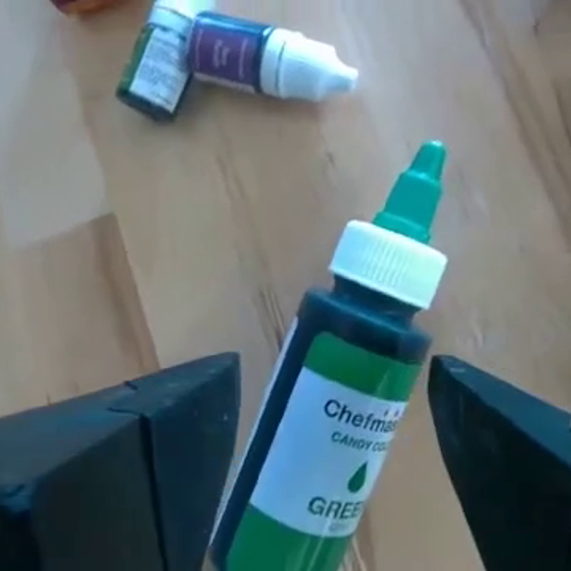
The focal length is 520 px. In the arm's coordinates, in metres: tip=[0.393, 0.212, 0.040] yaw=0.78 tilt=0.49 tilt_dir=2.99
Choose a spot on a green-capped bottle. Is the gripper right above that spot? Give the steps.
Green-capped bottle: at (356, 395)
Spot straight below the gripper: (351, 368)
Error right in the image ≈ 0.001 m
Error up in the image ≈ -0.006 m
Image right, in the arm's axes = (cos(yaw), sin(yaw)) = (cos(0.78), sin(0.78)) = (0.711, 0.703)
Image up, in the arm's axes = (-sin(yaw), cos(yaw)) = (-0.703, 0.711)
Move = error right × image right + error up × image up = 0.001 × (0.711, 0.703) + (-0.006) × (-0.703, 0.711) = (0.005, -0.004) m
Target = tip + move = (0.393, 0.212) + (0.005, -0.004) = (0.398, 0.208) m
Length of the move = √(0.005² + (-0.004)²) = 0.006 m
Lined up (within 0.02 m)? 0.006 < 0.02, so yes
